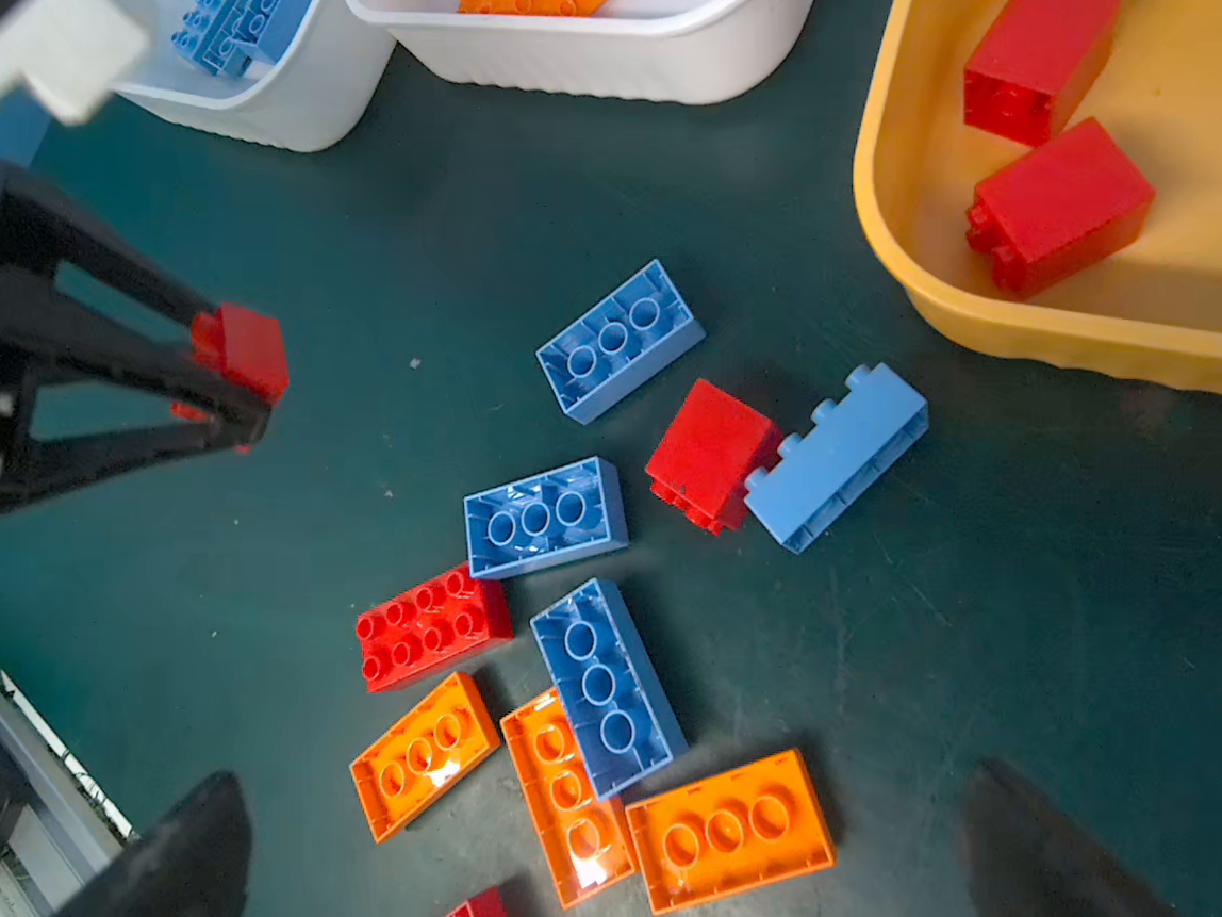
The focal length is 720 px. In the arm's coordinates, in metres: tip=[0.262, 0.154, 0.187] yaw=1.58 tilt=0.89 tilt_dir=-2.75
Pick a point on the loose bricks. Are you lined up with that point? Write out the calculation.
Loose bricks: at (728, 833)
Going straight down, the gripper lands at: (790, 752)
Offset right in the picture ≈ -0.023 m
Offset up in the picture ≈ -0.025 m
Picture right, in the arm's axes = (cos(yaw), sin(yaw)) = (cos(1.58), sin(1.58)) = (-0.009, 1.000)
Picture up, in the arm's axes = (-sin(yaw), cos(yaw)) = (-1.000, -0.009)
Move = offset right * picture right + offset up * picture up = -0.023 * (-0.009, 1.000) + (-0.025) * (-1.000, -0.009) = (0.025, -0.023) m
New position = tip + move = (0.262, 0.154) + (0.025, -0.023) = (0.287, 0.131) m
Distance to move = sqrt(0.025^2 + (-0.023)^2) = 0.034 m
Lined up (within 0.02 m)? 0.034 >= 0.02, so no
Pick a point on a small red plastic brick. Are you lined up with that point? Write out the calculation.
Small red plastic brick: at (241, 350)
Going straight down, the gripper lands at: (790, 752)
Offset right in the picture ≈ -0.134 m
Offset up in the picture ≈ 0.107 m
Picture right, in the arm's axes = (cos(yaw), sin(yaw)) = (cos(1.58), sin(1.58)) = (-0.009, 1.000)
Picture up, in the arm's axes = (-sin(yaw), cos(yaw)) = (-1.000, -0.009)
Move = offset right * picture right + offset up * picture up = -0.134 * (-0.009, 1.000) + 0.107 * (-1.000, -0.009) = (-0.106, -0.135) m
New position = tip + move = (0.262, 0.154) + (-0.106, -0.135) = (0.156, 0.019) m
Distance to move = sqrt((-0.106)^2 + (-0.135)^2) = 0.172 m
Lined up (within 0.02 m)? 0.172 >= 0.02, so no
